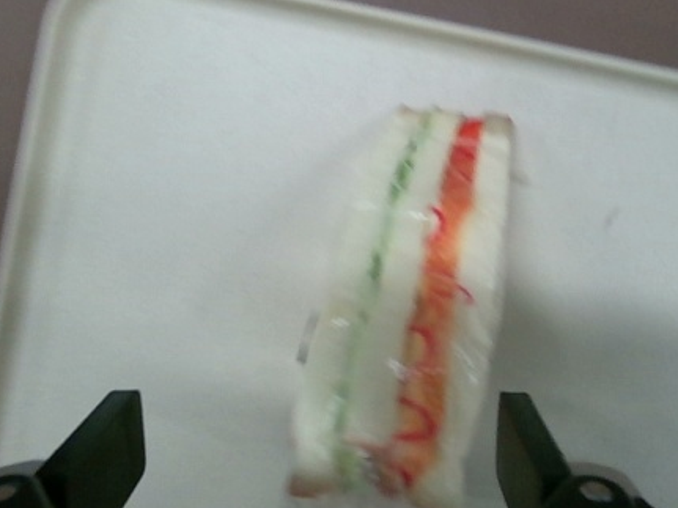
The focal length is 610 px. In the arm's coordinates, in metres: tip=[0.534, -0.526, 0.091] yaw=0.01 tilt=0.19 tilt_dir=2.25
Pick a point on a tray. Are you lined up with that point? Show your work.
Tray: pixel (180, 216)
Going straight down, the gripper lands at: (341, 373)
Offset right in the picture ~ -0.079 m
Offset up in the picture ~ 0.047 m
Picture right, in the arm's axes = (cos(yaw), sin(yaw)) = (cos(0.01), sin(0.01)) = (1.000, 0.010)
Picture up, in the arm's axes = (-sin(yaw), cos(yaw)) = (-0.010, 1.000)
Move = offset right * picture right + offset up * picture up = -0.079 * (1.000, 0.010) + 0.047 * (-0.010, 1.000) = (-0.079, 0.046) m
Goal = tip + move = (0.534, -0.526) + (-0.079, 0.046) = (0.455, -0.480) m
Distance to move = sqrt((-0.079)**2 + 0.046**2) = 0.091 m
Lined up (within 0.02 m)? 0.091 >= 0.02, so no
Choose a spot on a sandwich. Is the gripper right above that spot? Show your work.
Sandwich: pixel (412, 331)
Going straight down, the gripper lands at: (341, 373)
Offset right in the picture ~ 0.022 m
Offset up in the picture ~ 0.013 m
Picture right, in the arm's axes = (cos(yaw), sin(yaw)) = (cos(0.01), sin(0.01)) = (1.000, 0.010)
Picture up, in the arm's axes = (-sin(yaw), cos(yaw)) = (-0.010, 1.000)
Move = offset right * picture right + offset up * picture up = 0.022 * (1.000, 0.010) + 0.013 * (-0.010, 1.000) = (0.022, 0.013) m
Goal = tip + move = (0.534, -0.526) + (0.022, 0.013) = (0.556, -0.513) m
Distance to move = sqrt(0.022**2 + 0.013**2) = 0.026 m
Lined up (within 0.02 m)? 0.026 >= 0.02, so no
